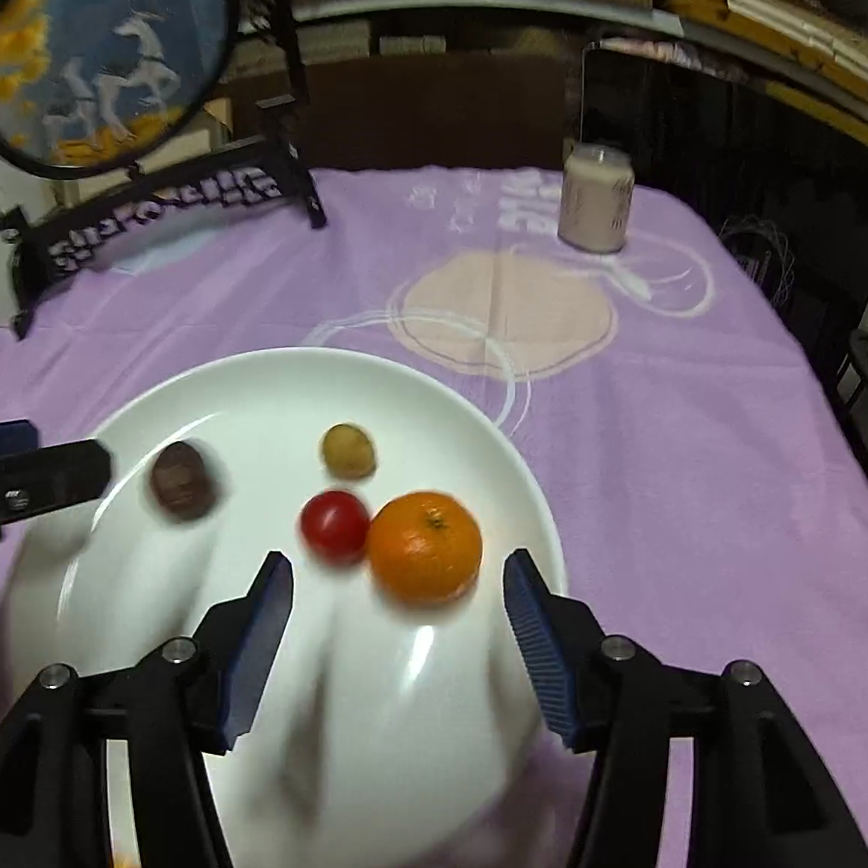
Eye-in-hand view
Question: gripper aperture needed for the big orange at (422, 541)?
Answer: Something like 0.043m.

